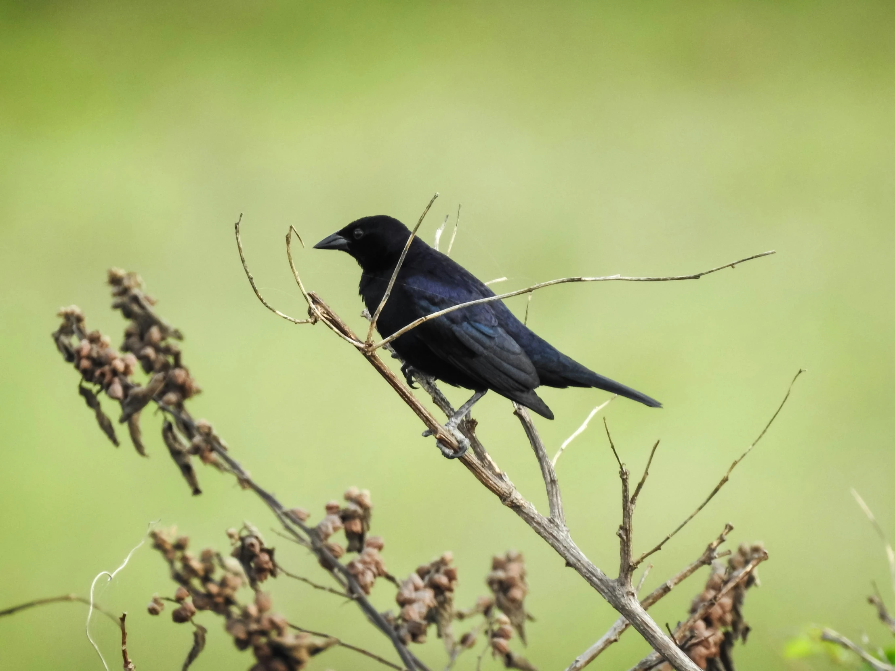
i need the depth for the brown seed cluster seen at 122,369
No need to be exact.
Around 59 centimeters.
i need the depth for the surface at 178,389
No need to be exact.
Around 60 centimeters.
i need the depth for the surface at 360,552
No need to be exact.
Around 59 centimeters.
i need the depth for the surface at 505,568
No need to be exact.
Around 64 centimeters.
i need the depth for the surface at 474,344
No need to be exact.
Around 69 centimeters.
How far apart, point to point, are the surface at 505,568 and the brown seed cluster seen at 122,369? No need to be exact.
It comes to 24 centimeters.
